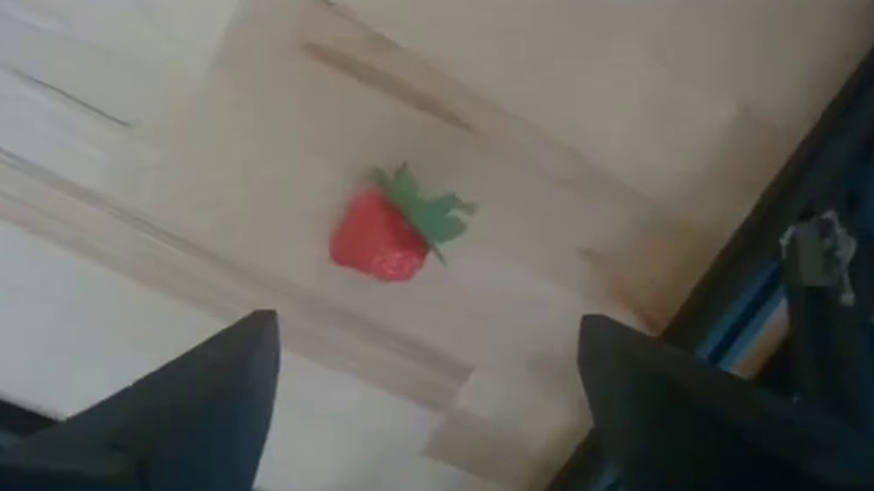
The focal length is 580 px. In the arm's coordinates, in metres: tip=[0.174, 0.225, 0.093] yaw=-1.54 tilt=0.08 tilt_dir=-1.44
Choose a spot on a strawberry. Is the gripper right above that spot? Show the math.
Strawberry: at (394, 234)
Where the gripper would land: (400, 194)
Offset right in the picture ~ -0.002 m
Offset up in the picture ~ -0.011 m
Picture right, in the arm's axes = (cos(yaw), sin(yaw)) = (cos(-1.54), sin(-1.54)) = (0.031, -1.000)
Picture up, in the arm's axes = (-sin(yaw), cos(yaw)) = (1.000, 0.031)
Move = offset right * picture right + offset up * picture up = -0.002 * (0.031, -1.000) + (-0.011) * (1.000, 0.031) = (-0.011, 0.002) m
Goal = tip + move = (0.174, 0.225) + (-0.011, 0.002) = (0.163, 0.227) m
Length of the move = sqrt((-0.011)**2 + 0.002**2) = 0.011 m
Lined up (within 0.02 m)? 0.011 < 0.02, so yes
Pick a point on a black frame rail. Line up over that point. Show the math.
Black frame rail: at (825, 293)
Where the gripper would land: (400, 194)
Offset right in the picture ~ 0.135 m
Offset up in the picture ~ -0.025 m
Picture right, in the arm's axes = (cos(yaw), sin(yaw)) = (cos(-1.54), sin(-1.54)) = (0.031, -1.000)
Picture up, in the arm's axes = (-sin(yaw), cos(yaw)) = (1.000, 0.031)
Move = offset right * picture right + offset up * picture up = 0.135 * (0.031, -1.000) + (-0.025) * (1.000, 0.031) = (-0.021, -0.136) m
Goal = tip + move = (0.174, 0.225) + (-0.021, -0.136) = (0.153, 0.089) m
Length of the move = sqrt((-0.021)**2 + (-0.136)**2) = 0.138 m
Already lined up (within 0.02 m)? 0.138 >= 0.02, so no
